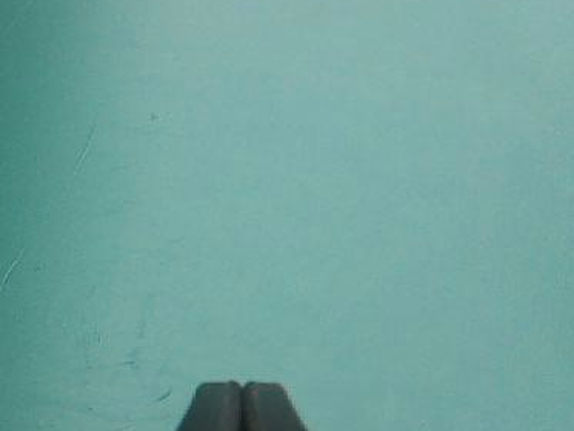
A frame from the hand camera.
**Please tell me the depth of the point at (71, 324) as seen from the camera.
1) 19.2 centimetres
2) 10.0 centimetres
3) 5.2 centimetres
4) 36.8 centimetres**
4)

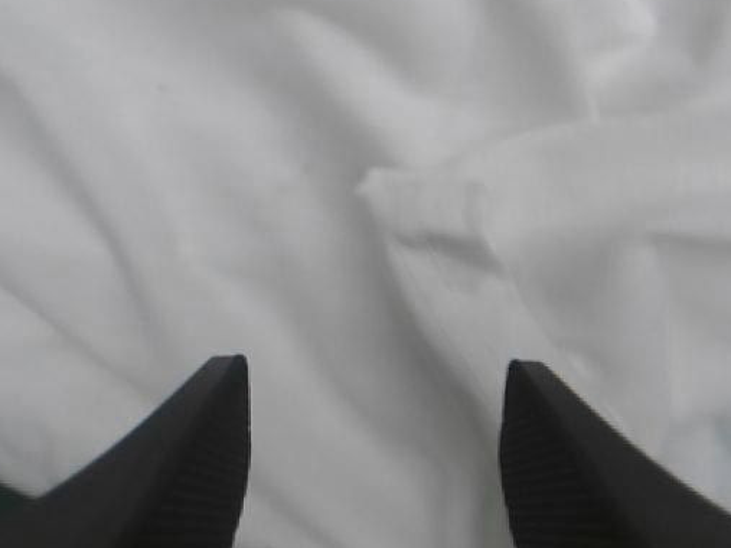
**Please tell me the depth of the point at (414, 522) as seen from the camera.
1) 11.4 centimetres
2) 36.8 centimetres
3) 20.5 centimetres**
3)

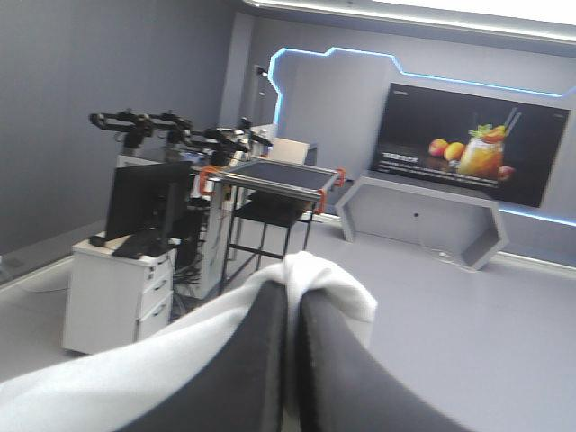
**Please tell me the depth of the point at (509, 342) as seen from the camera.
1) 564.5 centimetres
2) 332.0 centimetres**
2)

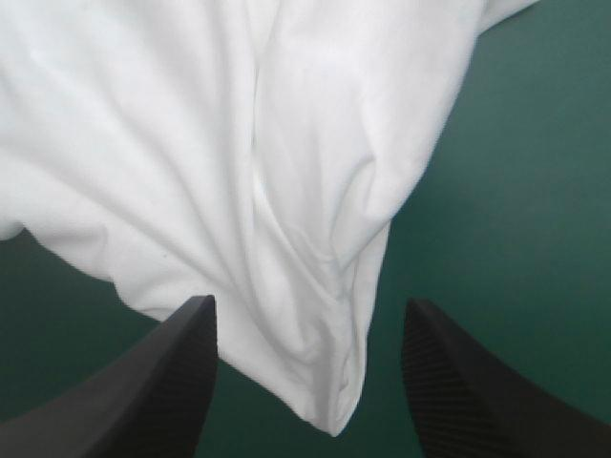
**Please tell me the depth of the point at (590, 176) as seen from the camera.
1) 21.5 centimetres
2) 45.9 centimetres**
1)

